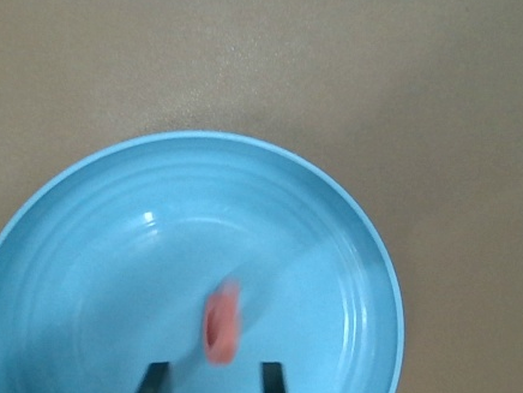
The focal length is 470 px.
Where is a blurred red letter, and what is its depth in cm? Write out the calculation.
Position in the image: (221, 326)
Opposite edges: (221, 283), (221, 364)
Span in pixels = 364 − 283 = 81 px
Physical span ≈ 4.1 cm
Distance from the camera = focal length × physical span ÷ span in pixels = 470 × 4.1 ÷ 81 = 23.8 cm
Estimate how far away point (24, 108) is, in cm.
21.2
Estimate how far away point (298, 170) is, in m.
0.21
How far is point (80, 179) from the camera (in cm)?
19.9
